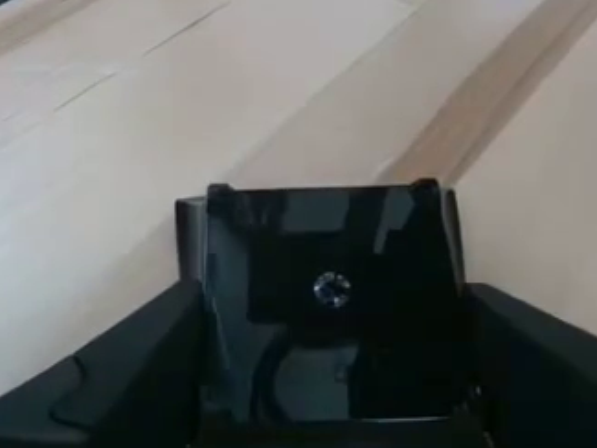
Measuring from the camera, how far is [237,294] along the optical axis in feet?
0.358

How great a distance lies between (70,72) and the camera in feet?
0.515

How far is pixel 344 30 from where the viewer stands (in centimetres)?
16.9

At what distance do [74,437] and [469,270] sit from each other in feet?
0.291

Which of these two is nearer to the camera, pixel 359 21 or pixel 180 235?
pixel 180 235

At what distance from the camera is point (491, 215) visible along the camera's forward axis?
132mm

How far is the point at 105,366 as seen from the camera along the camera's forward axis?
0.071m

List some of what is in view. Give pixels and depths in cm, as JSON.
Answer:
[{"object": "small square black plate", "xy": [327, 303], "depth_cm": 10.8}, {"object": "wooden table", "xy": [19, 202], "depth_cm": 13.1}]

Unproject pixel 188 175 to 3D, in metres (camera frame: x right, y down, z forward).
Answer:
(-0.026, -0.011, 0.137)

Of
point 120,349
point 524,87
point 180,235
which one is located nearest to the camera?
point 120,349

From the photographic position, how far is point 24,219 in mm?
129

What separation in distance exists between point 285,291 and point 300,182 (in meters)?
0.035

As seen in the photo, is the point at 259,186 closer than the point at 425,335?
No

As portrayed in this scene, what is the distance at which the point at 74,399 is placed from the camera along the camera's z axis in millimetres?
63

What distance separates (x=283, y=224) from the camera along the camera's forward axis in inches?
4.55

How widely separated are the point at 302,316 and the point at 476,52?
0.323 ft

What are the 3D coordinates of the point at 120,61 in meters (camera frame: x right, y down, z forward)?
(-0.049, -0.045, 0.160)

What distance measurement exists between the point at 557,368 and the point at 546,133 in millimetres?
86
